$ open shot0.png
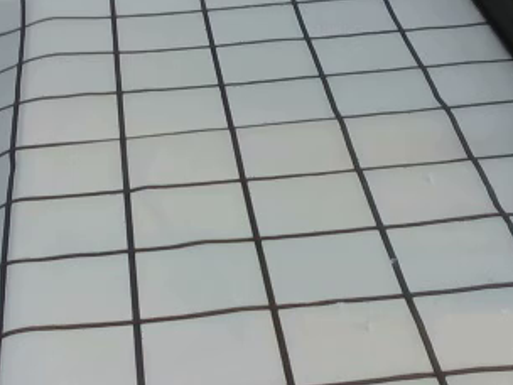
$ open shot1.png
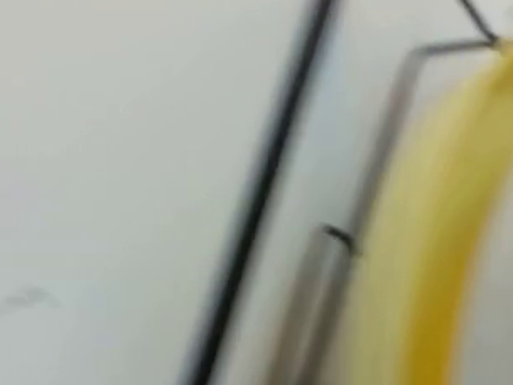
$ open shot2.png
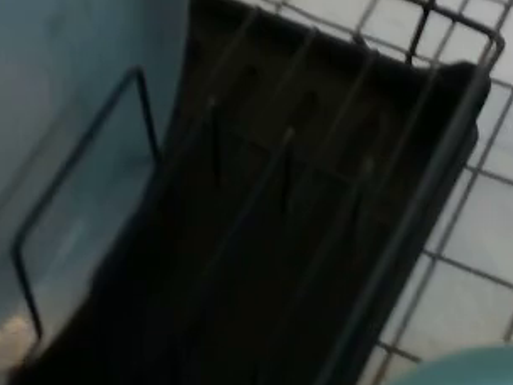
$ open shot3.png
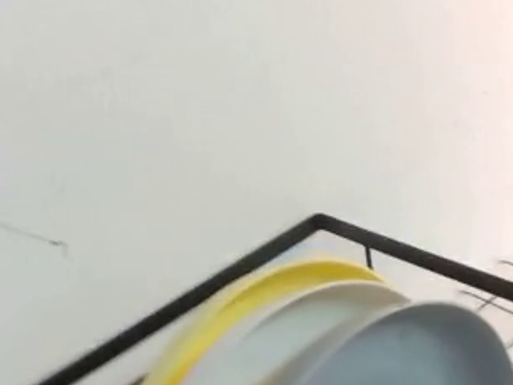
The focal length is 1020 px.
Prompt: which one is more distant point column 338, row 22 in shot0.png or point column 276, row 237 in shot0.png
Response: point column 338, row 22 in shot0.png

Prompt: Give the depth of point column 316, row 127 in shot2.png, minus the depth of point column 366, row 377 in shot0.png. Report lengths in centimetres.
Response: 14.6

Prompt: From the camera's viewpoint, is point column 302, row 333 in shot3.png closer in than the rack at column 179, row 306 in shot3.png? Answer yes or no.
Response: yes

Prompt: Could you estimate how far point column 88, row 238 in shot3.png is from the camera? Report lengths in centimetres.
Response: 50.5

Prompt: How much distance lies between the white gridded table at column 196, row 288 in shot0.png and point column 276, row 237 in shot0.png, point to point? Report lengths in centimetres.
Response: 4.1

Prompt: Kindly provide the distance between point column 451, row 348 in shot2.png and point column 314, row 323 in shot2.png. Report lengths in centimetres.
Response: 6.0

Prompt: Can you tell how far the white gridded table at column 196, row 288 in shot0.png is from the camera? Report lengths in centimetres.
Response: 37.1

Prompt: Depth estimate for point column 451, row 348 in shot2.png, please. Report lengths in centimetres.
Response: 43.5

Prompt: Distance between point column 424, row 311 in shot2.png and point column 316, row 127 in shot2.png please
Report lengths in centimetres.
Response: 10.0

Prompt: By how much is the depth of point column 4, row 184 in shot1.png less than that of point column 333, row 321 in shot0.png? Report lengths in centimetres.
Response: 8.9

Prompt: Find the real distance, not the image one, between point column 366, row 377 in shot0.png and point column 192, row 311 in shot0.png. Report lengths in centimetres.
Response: 6.6

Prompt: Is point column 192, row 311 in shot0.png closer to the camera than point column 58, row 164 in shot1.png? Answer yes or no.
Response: no

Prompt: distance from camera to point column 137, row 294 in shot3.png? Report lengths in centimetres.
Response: 53.5

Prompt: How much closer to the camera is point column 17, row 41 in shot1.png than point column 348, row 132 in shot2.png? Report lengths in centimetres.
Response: 20.8

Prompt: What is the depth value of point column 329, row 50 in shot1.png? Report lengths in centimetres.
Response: 38.4

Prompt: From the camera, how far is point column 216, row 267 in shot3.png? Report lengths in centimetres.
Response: 56.9

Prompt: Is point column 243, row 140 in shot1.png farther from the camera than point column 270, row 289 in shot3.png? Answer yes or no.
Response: no

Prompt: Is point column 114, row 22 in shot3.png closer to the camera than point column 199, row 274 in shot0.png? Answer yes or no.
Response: no

